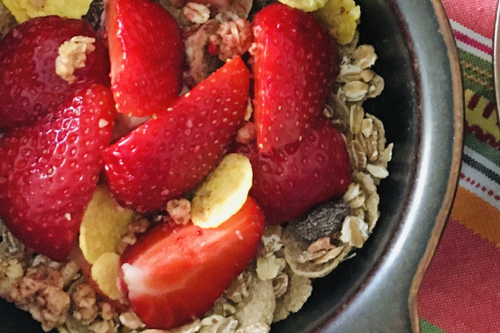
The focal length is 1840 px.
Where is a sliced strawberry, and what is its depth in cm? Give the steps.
Pixel: (51, 171)
Opposite edges: (17, 239), (95, 84)
Apparent size = √((95 − 17)² + (239 − 84)²) = 174 px
Physical size ≈ 4.1 cm
Depth = focal length × physical size ÷ apparent size = 1840 × 4.1 ÷ 174 = 43.4 cm
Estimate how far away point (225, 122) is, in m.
0.435
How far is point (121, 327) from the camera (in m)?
0.439
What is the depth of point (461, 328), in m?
0.483
